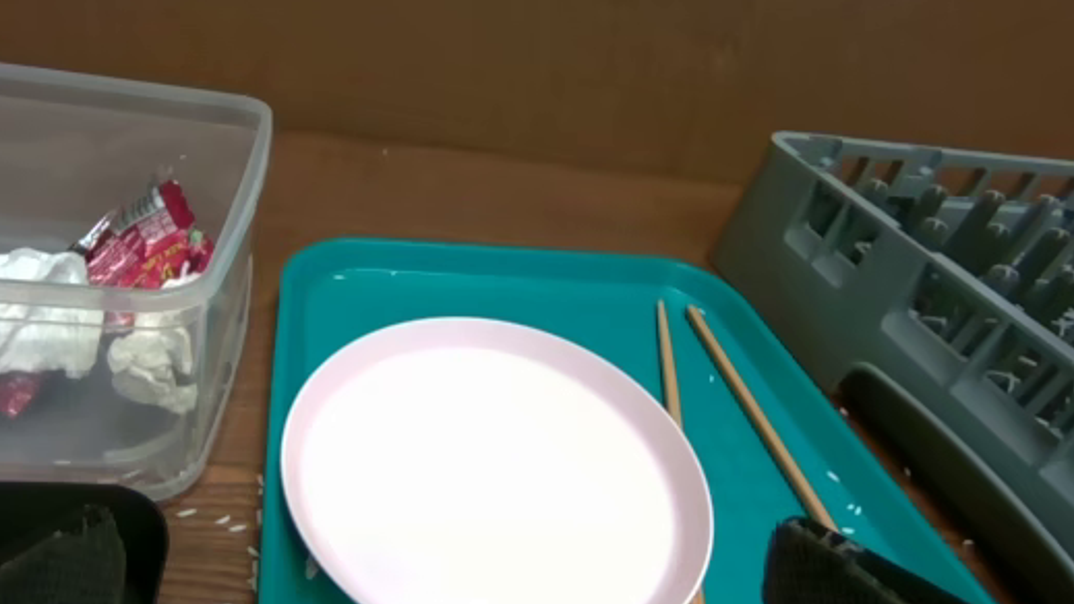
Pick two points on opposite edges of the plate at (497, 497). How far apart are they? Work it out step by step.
Real span: about 18.3 cm
Edges: (282, 469), (707, 500)
Span in the image = sqrt((707 - 282)^2 + (500 - 469)^2) = 426 px
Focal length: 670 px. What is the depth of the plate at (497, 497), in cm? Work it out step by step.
Depth = focal length * real span / span in the image = 670 * 18.3 / 426 = 28.8 cm
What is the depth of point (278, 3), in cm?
53.3
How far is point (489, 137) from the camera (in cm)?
61.3
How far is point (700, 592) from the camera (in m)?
0.276
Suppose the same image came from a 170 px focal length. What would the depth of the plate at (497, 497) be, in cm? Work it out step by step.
Depth = focal length * real span / span in the image = 170 * 18.3 / 426 = 7.3 cm
